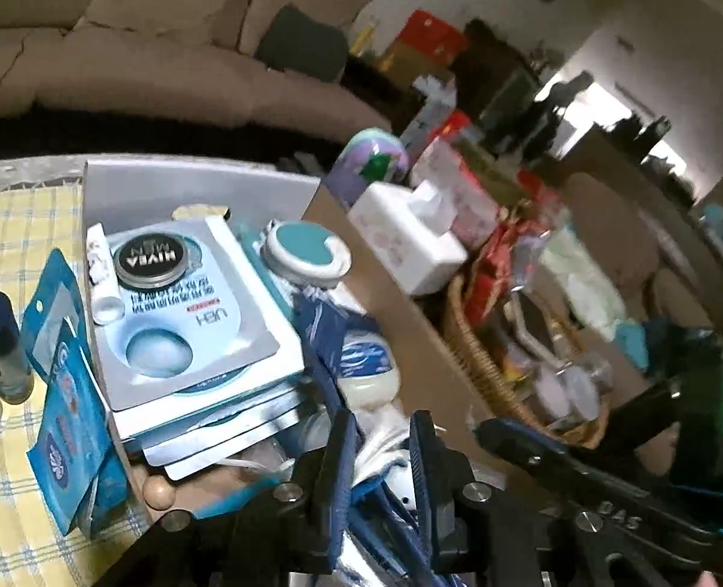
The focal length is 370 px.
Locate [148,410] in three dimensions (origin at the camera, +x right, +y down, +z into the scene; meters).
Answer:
(-0.123, 0.063, 0.177)

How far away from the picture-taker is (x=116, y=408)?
0.549 feet

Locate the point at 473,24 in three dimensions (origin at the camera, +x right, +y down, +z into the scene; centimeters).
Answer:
(70.7, -184.1, 191.7)

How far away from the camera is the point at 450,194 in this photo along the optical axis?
0.561 metres

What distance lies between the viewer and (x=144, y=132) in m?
0.766

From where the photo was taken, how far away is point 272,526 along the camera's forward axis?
64mm

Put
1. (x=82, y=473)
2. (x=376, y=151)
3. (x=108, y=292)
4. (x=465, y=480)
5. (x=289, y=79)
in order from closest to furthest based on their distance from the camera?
(x=465, y=480) → (x=82, y=473) → (x=108, y=292) → (x=376, y=151) → (x=289, y=79)

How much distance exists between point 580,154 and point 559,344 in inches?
61.46

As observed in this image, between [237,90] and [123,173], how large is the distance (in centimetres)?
80.4

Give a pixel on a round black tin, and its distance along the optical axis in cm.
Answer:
[152, 257], 24.2 cm

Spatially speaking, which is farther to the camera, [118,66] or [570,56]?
[570,56]

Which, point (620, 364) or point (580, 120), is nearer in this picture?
point (620, 364)

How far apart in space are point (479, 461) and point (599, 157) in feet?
6.249

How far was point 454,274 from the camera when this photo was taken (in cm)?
54.5

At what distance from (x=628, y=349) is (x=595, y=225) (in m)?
0.564

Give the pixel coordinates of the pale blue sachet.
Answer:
[193,325]

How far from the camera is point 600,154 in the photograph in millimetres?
1540

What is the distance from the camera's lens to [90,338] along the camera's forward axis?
0.492ft

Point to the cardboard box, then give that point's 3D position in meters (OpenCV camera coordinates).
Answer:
(415, 325), at (0.048, 0.029, 0.330)

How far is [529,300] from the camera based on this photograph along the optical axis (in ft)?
1.658
